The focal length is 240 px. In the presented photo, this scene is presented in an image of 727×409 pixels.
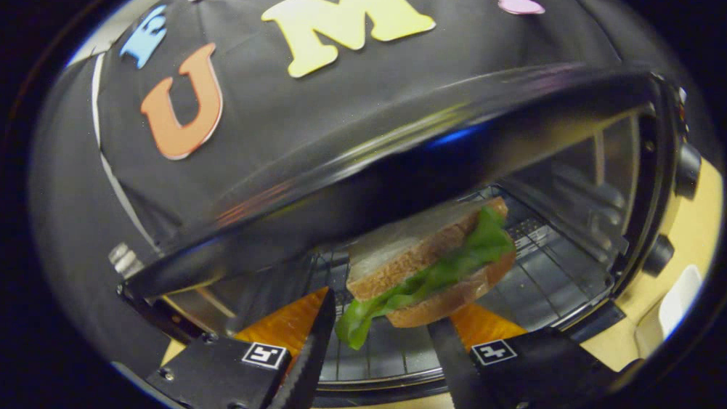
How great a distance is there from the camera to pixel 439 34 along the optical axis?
37.4 centimetres

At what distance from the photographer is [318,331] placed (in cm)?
10.3

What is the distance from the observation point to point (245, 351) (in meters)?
0.067

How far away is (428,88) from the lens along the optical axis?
0.435m

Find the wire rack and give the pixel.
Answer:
[533, 281]

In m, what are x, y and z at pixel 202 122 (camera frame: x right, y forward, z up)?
(-0.375, 0.415, 0.213)

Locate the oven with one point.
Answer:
[409, 150]

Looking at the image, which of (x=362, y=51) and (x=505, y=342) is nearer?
(x=505, y=342)

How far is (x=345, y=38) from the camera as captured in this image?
378 mm

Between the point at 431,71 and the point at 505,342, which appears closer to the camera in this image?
the point at 505,342

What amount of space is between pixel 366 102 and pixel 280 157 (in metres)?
0.223

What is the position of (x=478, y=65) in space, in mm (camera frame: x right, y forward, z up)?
(277, 414, 377)

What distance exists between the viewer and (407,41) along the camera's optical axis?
383 millimetres

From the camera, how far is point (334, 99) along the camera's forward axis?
1.421 feet

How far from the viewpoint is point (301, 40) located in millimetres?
373

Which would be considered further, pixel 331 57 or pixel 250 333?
pixel 331 57

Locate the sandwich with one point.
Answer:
[434, 266]

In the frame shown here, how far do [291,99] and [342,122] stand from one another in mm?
125

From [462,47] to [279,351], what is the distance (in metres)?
0.633
